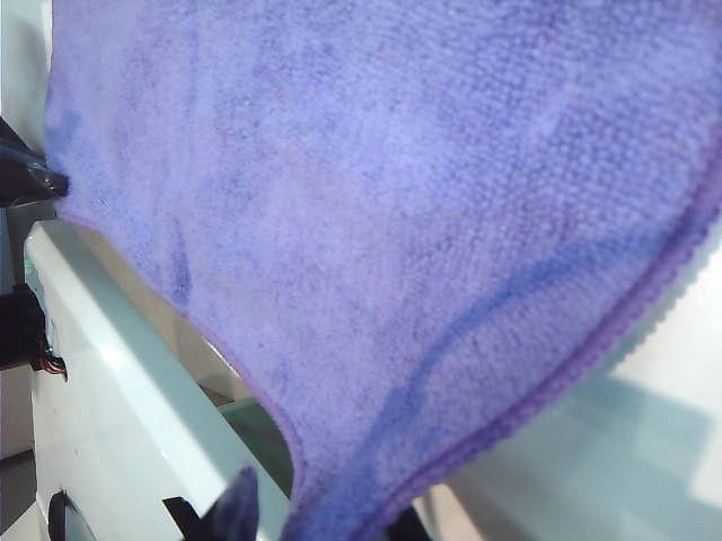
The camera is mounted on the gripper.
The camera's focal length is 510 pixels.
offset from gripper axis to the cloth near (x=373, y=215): 0.9 centimeters right / 3.1 centimeters up
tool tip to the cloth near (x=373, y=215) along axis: 4.5 centimeters
